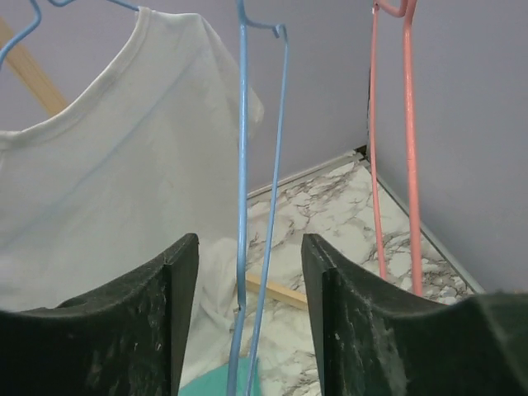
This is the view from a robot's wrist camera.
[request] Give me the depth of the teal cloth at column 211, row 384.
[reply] 0.500 metres
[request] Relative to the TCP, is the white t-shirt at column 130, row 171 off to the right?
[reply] nope
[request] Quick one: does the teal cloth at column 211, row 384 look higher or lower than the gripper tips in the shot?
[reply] lower
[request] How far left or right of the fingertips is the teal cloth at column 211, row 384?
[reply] left: 0.077 metres
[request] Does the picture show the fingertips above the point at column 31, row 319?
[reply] yep
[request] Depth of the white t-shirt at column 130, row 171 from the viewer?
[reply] 0.346 metres
